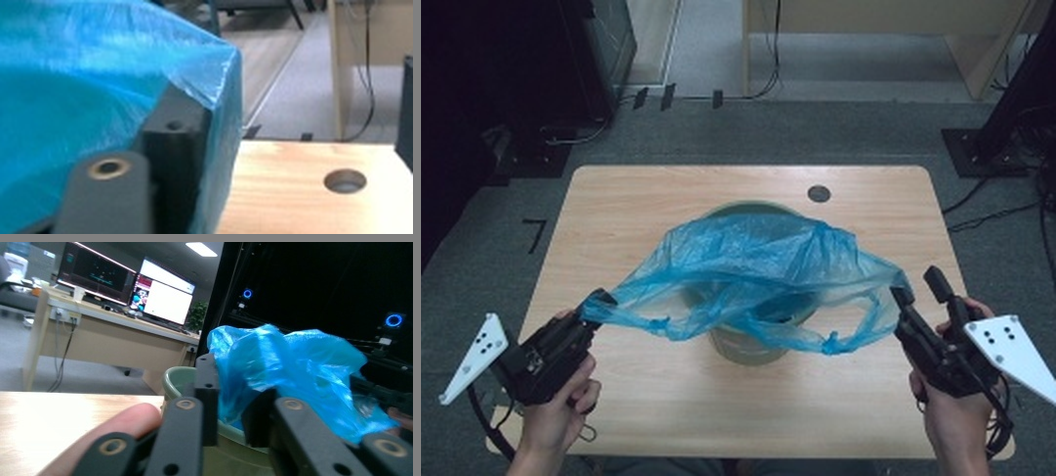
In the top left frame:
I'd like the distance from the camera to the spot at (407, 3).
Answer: I'd say 1.52 m.
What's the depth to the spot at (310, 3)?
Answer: It's about 3.95 m away.
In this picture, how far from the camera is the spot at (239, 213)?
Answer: Approximately 0.51 m.
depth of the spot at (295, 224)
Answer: 0.48 m or so.
